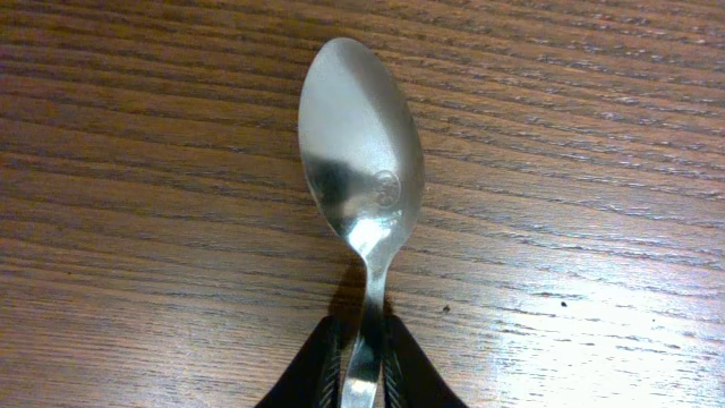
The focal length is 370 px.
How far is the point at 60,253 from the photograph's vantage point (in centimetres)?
9.2

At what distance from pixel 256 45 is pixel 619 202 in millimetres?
88

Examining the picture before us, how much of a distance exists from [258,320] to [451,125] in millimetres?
69

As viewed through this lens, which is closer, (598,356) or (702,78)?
(702,78)

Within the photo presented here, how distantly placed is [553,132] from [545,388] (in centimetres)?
7.1

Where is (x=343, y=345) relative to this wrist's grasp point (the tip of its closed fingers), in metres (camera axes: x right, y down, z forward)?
(-0.004, 0.004, 0.003)

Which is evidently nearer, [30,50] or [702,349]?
[30,50]

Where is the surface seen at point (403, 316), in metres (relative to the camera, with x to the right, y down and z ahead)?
(0.010, 0.029, 0.095)

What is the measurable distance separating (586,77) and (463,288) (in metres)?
0.054

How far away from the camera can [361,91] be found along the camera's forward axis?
2.86 inches

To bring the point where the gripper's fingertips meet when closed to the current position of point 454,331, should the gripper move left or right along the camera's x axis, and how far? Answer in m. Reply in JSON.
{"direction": "right", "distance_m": 0.025}

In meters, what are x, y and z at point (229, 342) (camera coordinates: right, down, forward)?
(-0.036, 0.037, 0.099)

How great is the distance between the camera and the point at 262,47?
0.250 feet

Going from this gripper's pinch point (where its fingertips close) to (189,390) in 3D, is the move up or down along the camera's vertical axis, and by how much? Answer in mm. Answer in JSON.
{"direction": "down", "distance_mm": 20}

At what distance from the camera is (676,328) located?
9.5cm

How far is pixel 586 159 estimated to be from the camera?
81mm

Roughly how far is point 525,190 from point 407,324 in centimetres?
4.5

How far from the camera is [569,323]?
9.5 cm

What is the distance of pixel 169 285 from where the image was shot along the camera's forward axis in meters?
0.094

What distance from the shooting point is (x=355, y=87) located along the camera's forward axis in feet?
0.238

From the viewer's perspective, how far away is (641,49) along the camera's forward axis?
7.4 centimetres

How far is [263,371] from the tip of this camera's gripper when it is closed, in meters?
0.031

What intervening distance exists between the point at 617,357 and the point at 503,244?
4.8 centimetres

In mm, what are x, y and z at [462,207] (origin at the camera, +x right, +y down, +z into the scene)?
(23, 1, 85)
